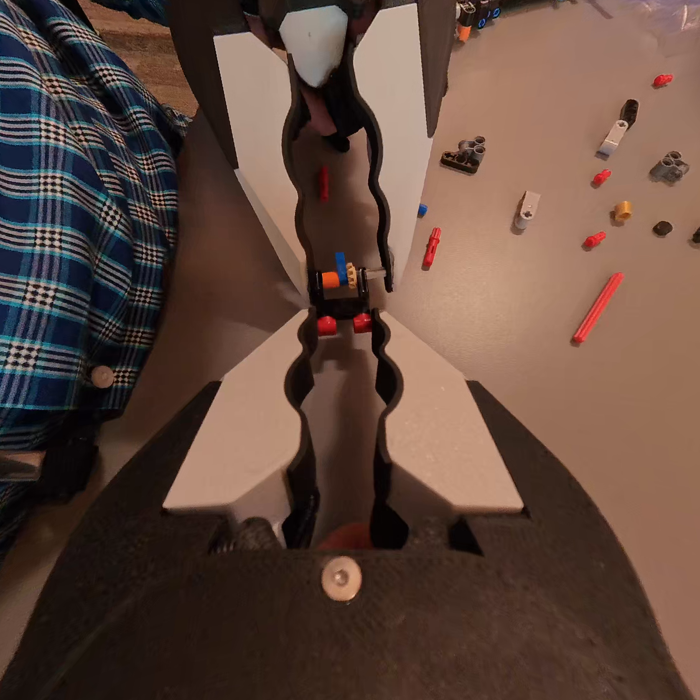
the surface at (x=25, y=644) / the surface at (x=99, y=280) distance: 124 millimeters
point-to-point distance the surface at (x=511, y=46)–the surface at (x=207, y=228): 258 millimeters
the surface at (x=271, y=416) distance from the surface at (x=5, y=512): 119 millimeters
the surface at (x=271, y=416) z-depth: 82 millimeters
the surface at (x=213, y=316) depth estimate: 176 millimeters
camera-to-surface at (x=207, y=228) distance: 195 millimeters
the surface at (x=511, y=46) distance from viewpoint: 246 millimeters
